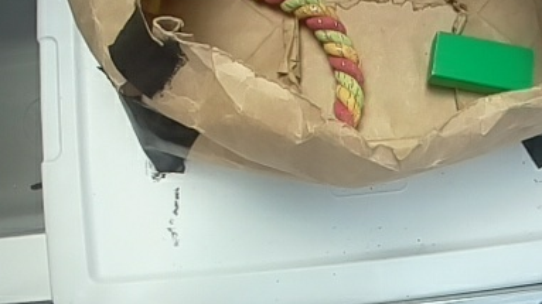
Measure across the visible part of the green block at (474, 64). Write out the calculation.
Physical size ≈ 6.4 cm
Edge pixels: (430, 57), (534, 74)
Size in pixels = √((534 - 430)² + (74 - 57)²) = 105 px
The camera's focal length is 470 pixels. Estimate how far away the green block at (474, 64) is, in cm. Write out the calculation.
Distance = focal length × physical size / size in pixels = 470 × 6.4 / 105 = 28.6 cm
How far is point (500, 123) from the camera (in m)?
0.172
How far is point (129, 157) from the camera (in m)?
0.296
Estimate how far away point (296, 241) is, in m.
0.288
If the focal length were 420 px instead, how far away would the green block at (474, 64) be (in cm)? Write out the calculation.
Distance = focal length × physical size / size in pixels = 420 × 6.4 / 105 = 25.6 cm
